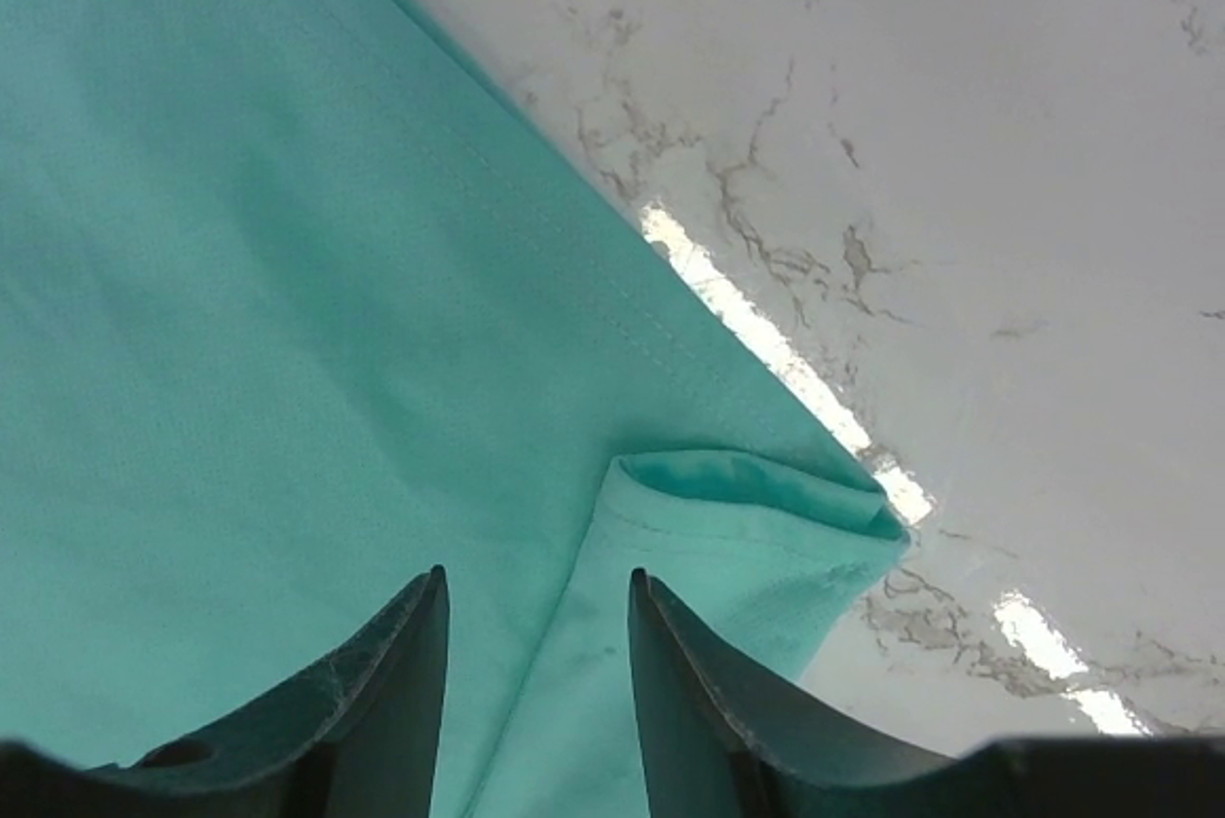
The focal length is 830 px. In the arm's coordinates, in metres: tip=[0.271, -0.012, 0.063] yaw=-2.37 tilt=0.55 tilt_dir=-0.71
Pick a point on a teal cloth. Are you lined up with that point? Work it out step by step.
Teal cloth: at (260, 330)
Where the gripper would land: (547, 498)
Error right in the image: about -0.066 m
Error up in the image: about 0.042 m
Image right, in the arm's axes = (cos(yaw), sin(yaw)) = (cos(-2.37), sin(-2.37)) = (-0.717, -0.697)
Image up, in the arm's axes = (-sin(yaw), cos(yaw)) = (0.697, -0.717)
Move = error right * image right + error up * image up = -0.066 * (-0.717, -0.697) + 0.042 * (0.697, -0.717) = (0.077, 0.016) m
New position = tip + move = (0.271, -0.012) + (0.077, 0.016) = (0.348, 0.004) m
Length of the move = sqrt(0.077^2 + 0.016^2) = 0.079 m
Lined up (within 0.02 m)? 0.079 >= 0.02, so no
